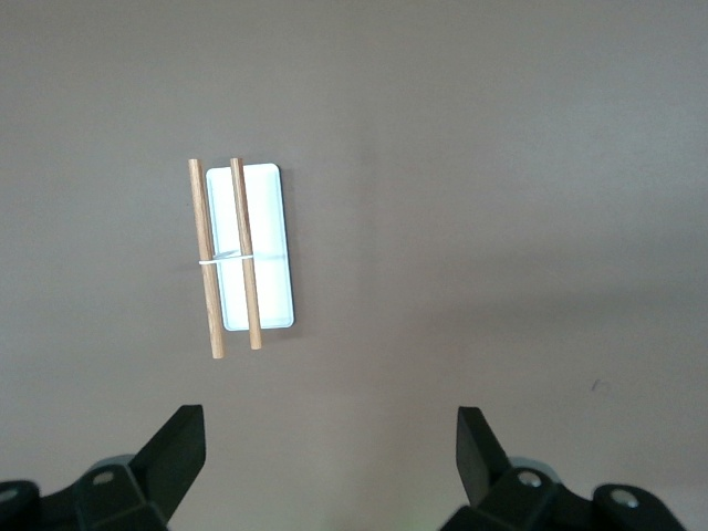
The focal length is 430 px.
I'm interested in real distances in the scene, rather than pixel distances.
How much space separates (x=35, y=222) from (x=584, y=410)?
34.79 inches

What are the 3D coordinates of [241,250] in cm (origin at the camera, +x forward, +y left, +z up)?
(54.0, 14.6, 2.5)

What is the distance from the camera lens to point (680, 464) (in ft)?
2.144

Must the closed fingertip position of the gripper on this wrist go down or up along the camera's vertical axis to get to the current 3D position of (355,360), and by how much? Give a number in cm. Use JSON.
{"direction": "down", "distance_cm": 7.4}

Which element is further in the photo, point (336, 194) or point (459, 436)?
point (336, 194)

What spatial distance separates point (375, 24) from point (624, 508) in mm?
640

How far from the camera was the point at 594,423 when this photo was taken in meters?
0.651

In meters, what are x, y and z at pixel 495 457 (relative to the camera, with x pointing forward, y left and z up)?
(0.116, -0.037, -0.051)

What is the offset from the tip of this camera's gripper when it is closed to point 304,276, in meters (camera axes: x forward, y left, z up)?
(0.476, 0.068, 0.054)

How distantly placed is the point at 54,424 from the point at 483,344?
0.692 meters

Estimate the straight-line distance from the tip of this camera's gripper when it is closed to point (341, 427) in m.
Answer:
0.535

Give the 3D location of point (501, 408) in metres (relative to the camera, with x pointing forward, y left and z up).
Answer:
(0.654, -0.221, -0.212)

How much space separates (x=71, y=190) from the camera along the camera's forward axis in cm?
63.9

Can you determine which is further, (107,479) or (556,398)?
(556,398)

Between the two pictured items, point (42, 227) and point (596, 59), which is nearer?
point (596, 59)

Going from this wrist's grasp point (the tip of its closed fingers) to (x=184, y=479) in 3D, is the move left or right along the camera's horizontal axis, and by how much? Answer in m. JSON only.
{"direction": "left", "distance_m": 0.044}

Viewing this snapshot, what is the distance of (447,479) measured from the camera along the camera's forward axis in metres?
0.670

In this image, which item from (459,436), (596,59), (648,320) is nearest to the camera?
(459,436)

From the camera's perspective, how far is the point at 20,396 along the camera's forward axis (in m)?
0.680

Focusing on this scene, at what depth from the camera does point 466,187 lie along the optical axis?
2.023ft

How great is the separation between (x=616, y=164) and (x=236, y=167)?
0.523 m

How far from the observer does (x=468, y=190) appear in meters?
0.617

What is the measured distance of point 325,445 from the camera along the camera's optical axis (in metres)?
0.671

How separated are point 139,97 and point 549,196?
2.000ft

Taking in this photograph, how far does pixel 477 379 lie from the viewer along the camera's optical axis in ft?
2.131

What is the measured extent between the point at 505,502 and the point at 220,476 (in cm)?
70.0

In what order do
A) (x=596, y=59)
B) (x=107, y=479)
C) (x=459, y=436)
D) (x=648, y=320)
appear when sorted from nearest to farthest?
1. (x=107, y=479)
2. (x=459, y=436)
3. (x=596, y=59)
4. (x=648, y=320)
